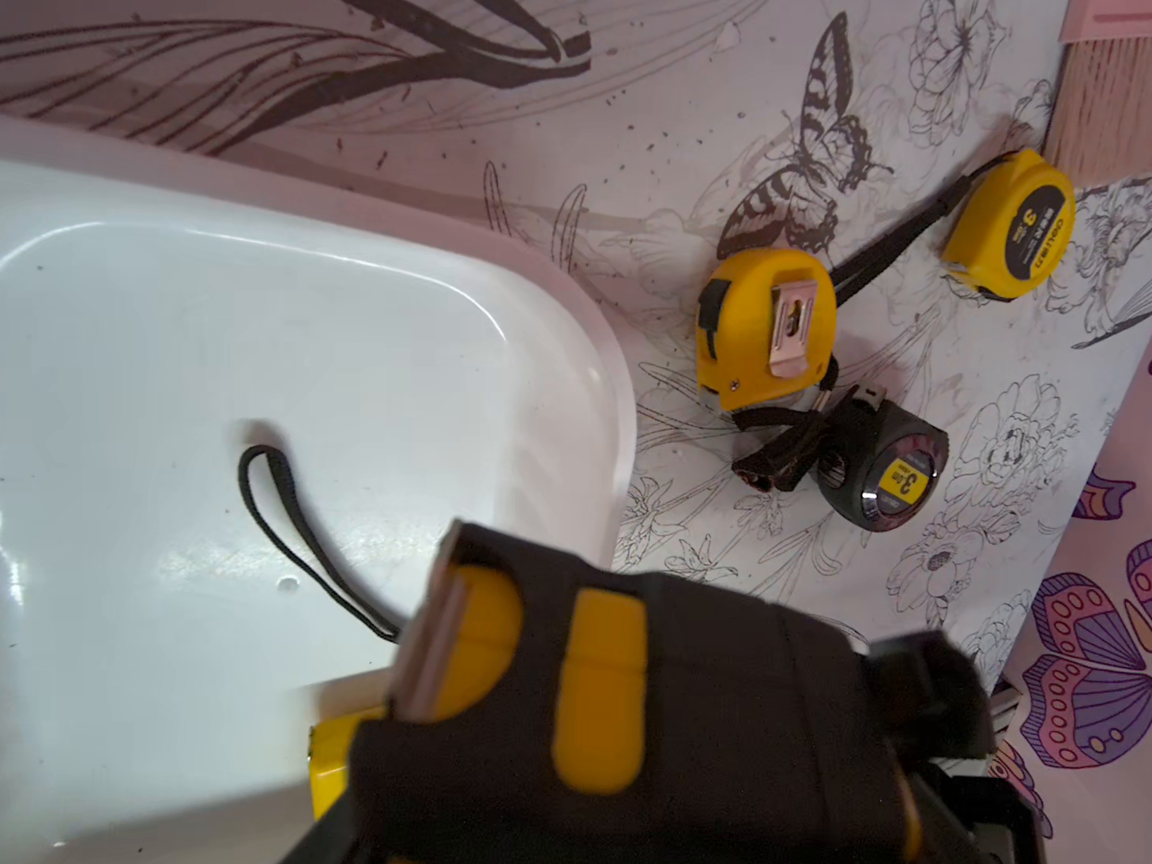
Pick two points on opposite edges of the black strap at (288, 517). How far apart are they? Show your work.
Physical size: about 6.5 cm
Opposite edges: (245, 451), (356, 618)
Size in the image = sqrt((356 - 245)^2 + (618 - 451)^2) = 201 px
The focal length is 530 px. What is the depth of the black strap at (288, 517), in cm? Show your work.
Distance from the camera = focal length * physical size / size in the image = 530 * 6.5 / 201 = 17.1 cm
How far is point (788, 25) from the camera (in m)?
0.185
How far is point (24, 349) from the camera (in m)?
0.131
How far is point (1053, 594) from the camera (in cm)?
50.6
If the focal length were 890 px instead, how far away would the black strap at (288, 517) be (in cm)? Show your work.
Distance from the camera = focal length * physical size / size in the image = 890 * 6.5 / 201 = 28.8 cm
